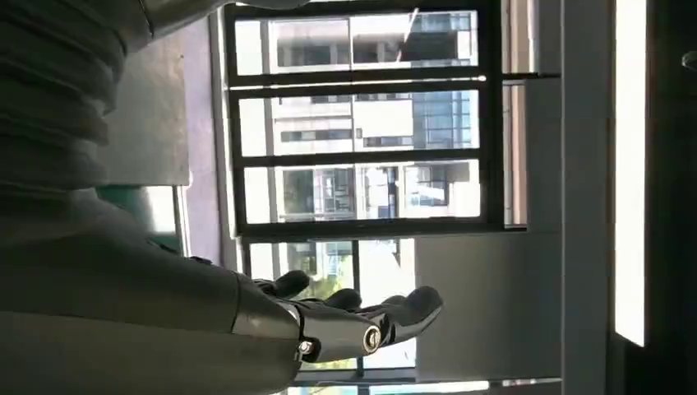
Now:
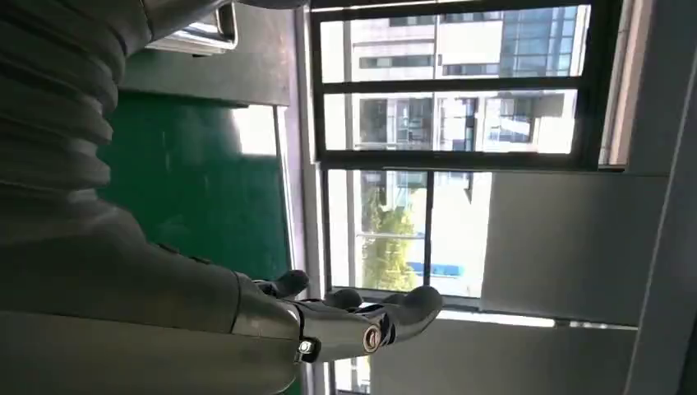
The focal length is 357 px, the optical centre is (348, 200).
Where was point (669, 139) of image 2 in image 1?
[557, 200]
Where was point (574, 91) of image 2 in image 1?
[476, 161]
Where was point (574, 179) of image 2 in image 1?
[487, 240]
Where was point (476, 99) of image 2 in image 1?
[395, 168]
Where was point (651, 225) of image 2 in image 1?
[557, 278]
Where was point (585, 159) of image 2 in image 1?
[493, 220]
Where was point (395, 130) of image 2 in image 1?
[322, 199]
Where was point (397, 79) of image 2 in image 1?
[319, 152]
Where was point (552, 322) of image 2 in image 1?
[487, 384]
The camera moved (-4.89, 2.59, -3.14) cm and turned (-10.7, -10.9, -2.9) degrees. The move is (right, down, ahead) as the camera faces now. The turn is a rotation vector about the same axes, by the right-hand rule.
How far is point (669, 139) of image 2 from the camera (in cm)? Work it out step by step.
Match in image 1: (557, 200)
Lens distortion: small
With the camera's turn undone = (557, 200) rotated by (10.7, 10.9, 2.9) degrees = (667, 142)
Disparity in y = 142 - 139 = 3 px, too small to triangulate
Depth by eye ≈ 201.4 cm
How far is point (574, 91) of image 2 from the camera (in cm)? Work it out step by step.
Match in image 1: (476, 161)
Lens distortion: small
With the camera's turn undone = (476, 161) rotated by (10.7, 10.9, 2.9) degrees = (571, 93)
Disparity in x = 571 - 574 = -3 px, too small to triangulate
Depth by eye ≈ 213.5 cm
